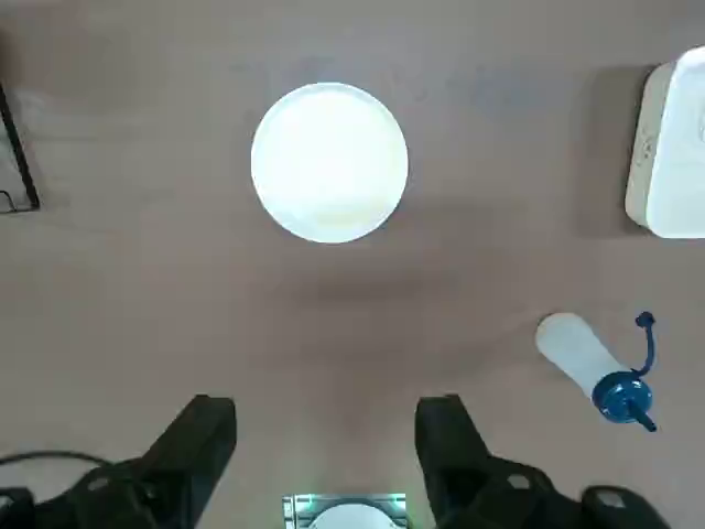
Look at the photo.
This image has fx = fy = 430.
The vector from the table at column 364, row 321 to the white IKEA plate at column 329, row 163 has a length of 21.4 centimeters.
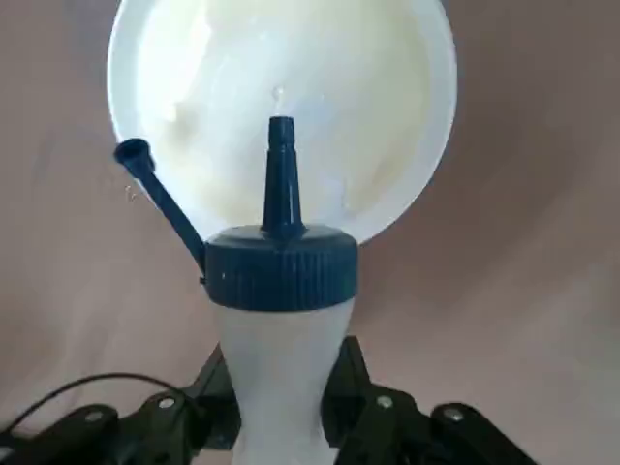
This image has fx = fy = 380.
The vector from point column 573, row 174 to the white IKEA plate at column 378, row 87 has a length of 16.0 centimeters.
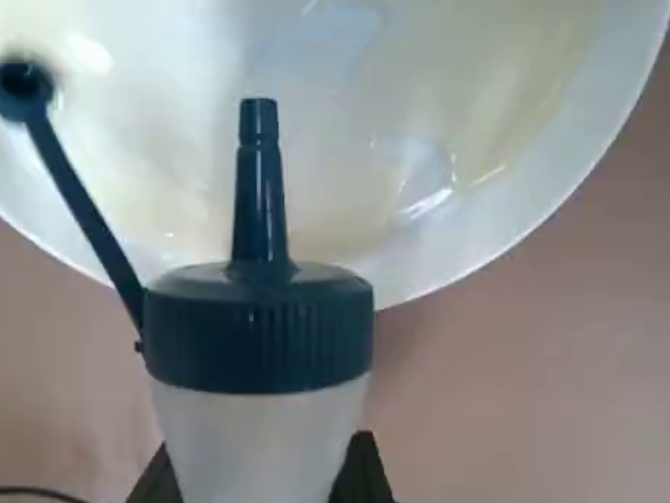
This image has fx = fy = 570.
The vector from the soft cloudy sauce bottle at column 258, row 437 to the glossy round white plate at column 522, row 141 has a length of 11.7 centimeters.
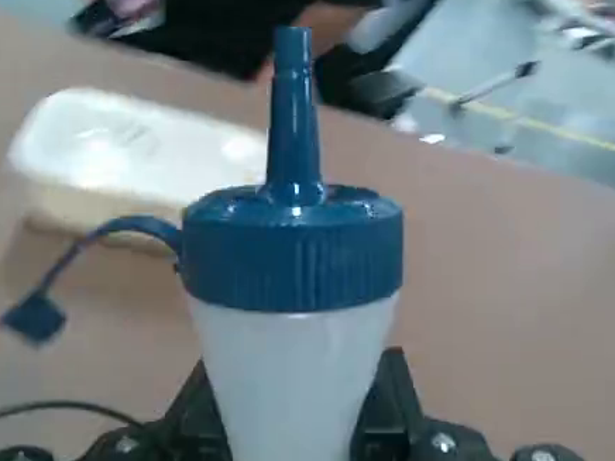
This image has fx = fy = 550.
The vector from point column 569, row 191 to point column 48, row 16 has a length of 224.6 centimeters.
